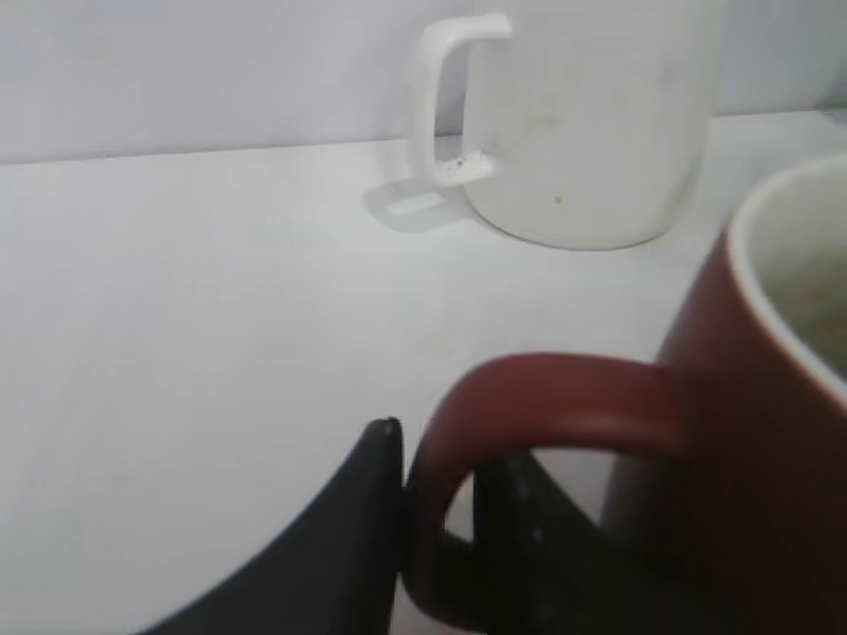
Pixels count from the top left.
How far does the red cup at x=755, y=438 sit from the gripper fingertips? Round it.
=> About 6 centimeters.
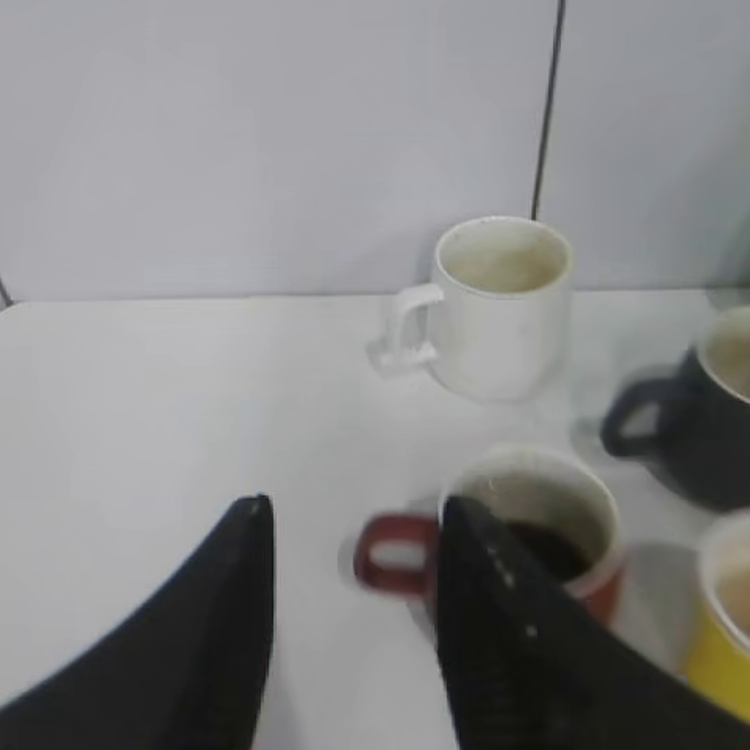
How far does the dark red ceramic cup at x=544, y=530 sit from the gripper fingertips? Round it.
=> About 27 centimeters.
